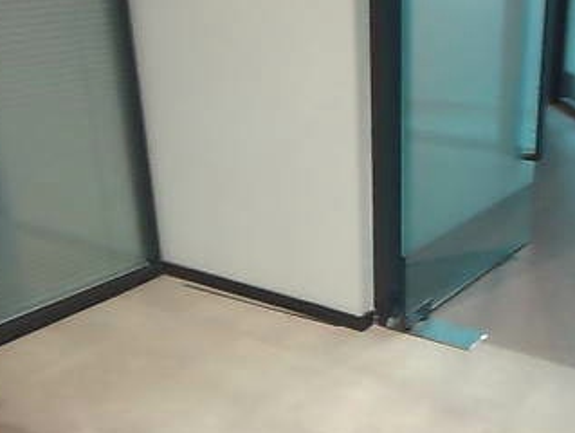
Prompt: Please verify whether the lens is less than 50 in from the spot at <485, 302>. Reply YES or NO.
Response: NO

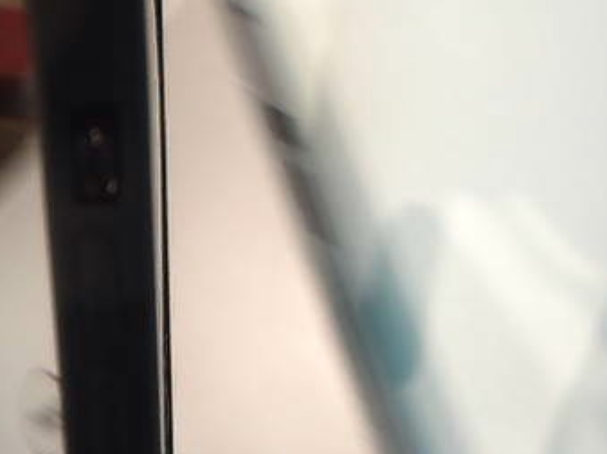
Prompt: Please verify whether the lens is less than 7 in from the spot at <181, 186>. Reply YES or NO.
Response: NO

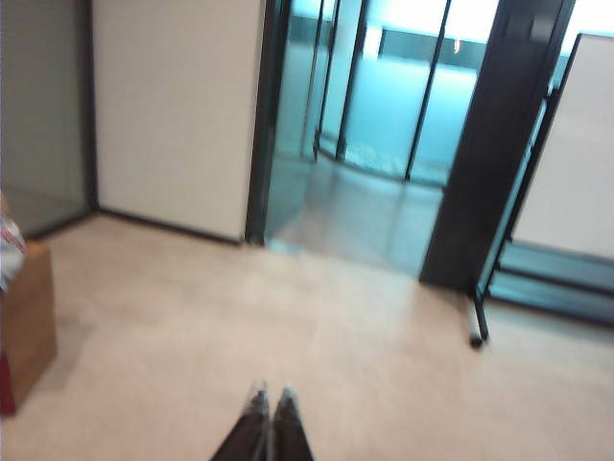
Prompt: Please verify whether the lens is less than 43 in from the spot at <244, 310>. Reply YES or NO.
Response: NO

